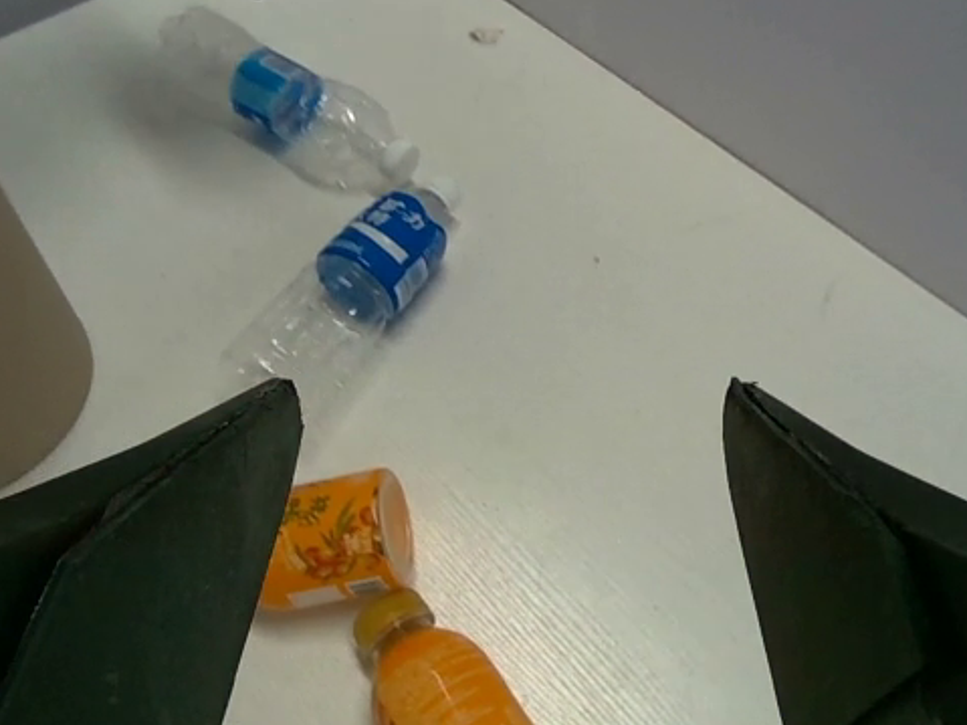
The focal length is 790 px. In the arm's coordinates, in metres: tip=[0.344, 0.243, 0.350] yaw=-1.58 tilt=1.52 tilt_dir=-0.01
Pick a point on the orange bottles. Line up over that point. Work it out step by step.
Orange bottles: at (332, 540)
Spot straight below the gripper: (476, 689)
Offset right in the image ≈ -0.077 m
Offset up in the image ≈ 0.065 m
Image right, in the arm's axes = (cos(yaw), sin(yaw)) = (cos(-1.58), sin(-1.58)) = (-0.009, -1.000)
Image up, in the arm's axes = (-sin(yaw), cos(yaw)) = (1.000, -0.009)
Move = offset right × image right + offset up × image up = -0.077 × (-0.009, -1.000) + 0.065 × (1.000, -0.009) = (0.066, 0.076) m
Goal = tip + move = (0.344, 0.243) + (0.066, 0.076) = (0.410, 0.319) m
Distance to move = √(0.066² + 0.076²) = 0.101 m
Lined up before the move (within 0.02 m)? 0.101 ≥ 0.02, so no
